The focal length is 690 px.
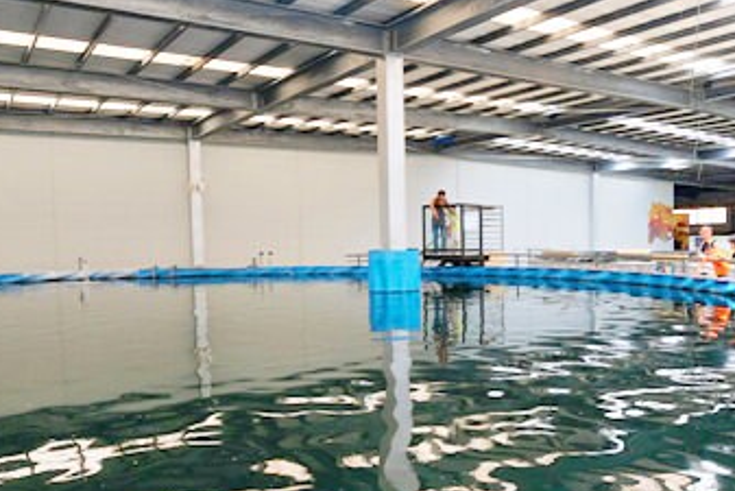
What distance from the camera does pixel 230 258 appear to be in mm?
25379

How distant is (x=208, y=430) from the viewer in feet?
17.0

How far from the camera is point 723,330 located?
9.27 m

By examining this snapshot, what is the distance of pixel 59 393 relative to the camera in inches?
268

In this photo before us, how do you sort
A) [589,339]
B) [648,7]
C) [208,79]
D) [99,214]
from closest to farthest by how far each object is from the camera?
[589,339] → [648,7] → [208,79] → [99,214]

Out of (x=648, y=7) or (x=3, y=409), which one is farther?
(x=648, y=7)

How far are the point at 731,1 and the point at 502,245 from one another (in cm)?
1839

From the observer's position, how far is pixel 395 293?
15.6 metres

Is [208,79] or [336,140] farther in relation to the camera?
[336,140]

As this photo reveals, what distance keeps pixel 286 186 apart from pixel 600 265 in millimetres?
11805

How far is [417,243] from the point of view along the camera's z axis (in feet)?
99.1

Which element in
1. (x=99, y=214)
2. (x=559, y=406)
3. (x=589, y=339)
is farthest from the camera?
(x=99, y=214)

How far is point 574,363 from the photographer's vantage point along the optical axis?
7178 mm

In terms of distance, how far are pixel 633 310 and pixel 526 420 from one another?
8155mm

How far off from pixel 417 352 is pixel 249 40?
9724 mm

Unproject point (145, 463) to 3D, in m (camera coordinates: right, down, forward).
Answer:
(-1.35, 1.38, 4.54)

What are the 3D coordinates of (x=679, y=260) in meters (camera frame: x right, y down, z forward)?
(8.94, 0.43, 18.51)

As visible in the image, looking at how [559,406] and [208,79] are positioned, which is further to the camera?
[208,79]

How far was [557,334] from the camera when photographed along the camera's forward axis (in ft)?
30.5

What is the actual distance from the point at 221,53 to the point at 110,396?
38.0ft

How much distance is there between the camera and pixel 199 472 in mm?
4296

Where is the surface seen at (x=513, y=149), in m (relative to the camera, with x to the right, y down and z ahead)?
(6.27, -4.03, 28.66)

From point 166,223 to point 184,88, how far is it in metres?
6.19
